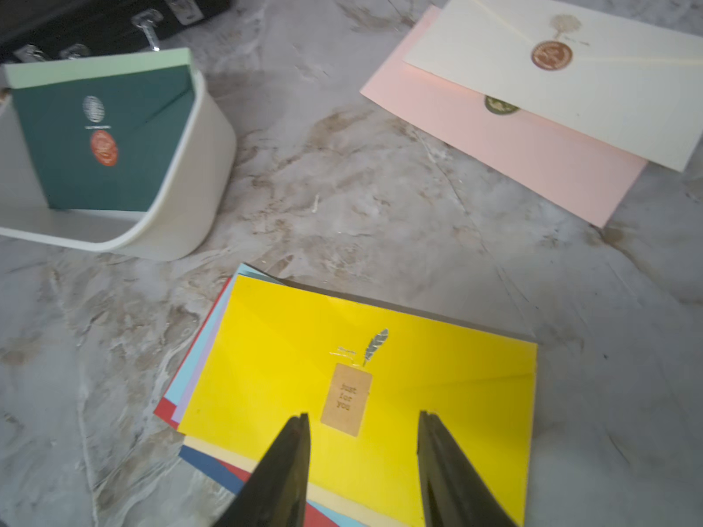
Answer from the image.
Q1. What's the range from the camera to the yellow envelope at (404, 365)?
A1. 0.193m.

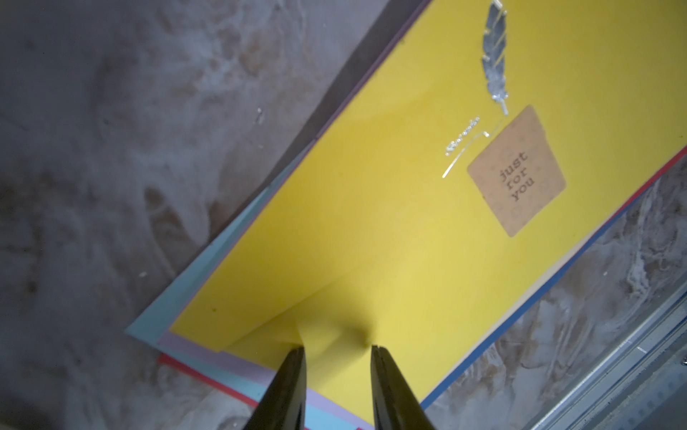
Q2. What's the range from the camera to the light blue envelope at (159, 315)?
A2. 0.078m.

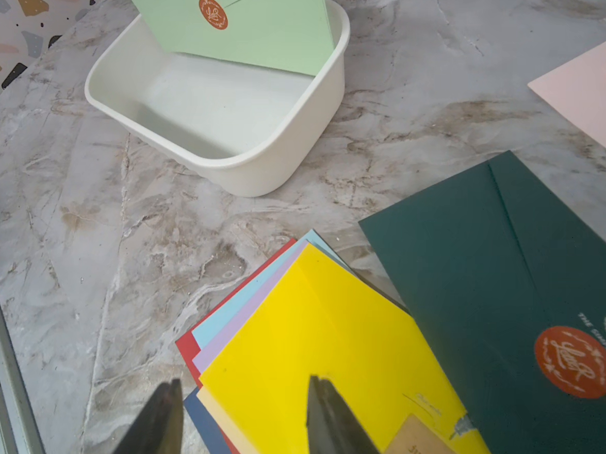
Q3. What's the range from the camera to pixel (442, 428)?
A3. 0.194m.

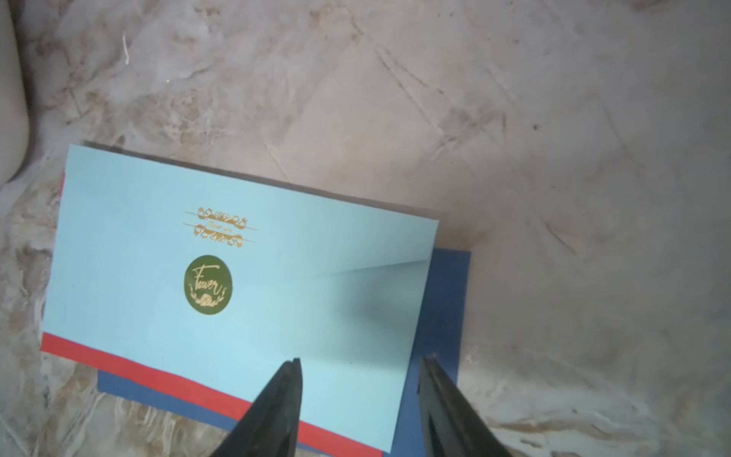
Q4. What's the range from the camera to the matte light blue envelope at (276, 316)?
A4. 0.135m.

